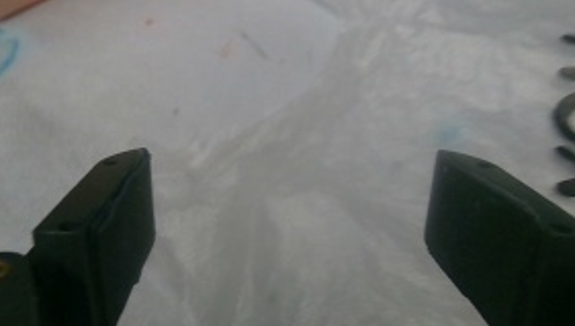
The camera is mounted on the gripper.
(1) Tell me if the surface at (207,17) is farther away than the surface at (475,85). (Y/N)
Solution: Y.
(2) Checking: how far is the surface at (140,109) from my camera right now? In cm, please. Roughly is fine.
Solution: 17 centimetres.
(3) Give me the depth of the surface at (136,236). In cm, please. Roughly is fine.
Solution: 9 centimetres.
(4) Depth of the surface at (547,320) from the viewer? In cm, please. Roughly is fine.
Solution: 7 centimetres.
(5) Let me know the depth of the surface at (404,316). In cm, please. Roughly is fine.
Solution: 12 centimetres.
(6) What is the true 3D distance from the surface at (140,109) to the surface at (547,320)? In cm, please. Roughly is fine.
Solution: 15 centimetres.
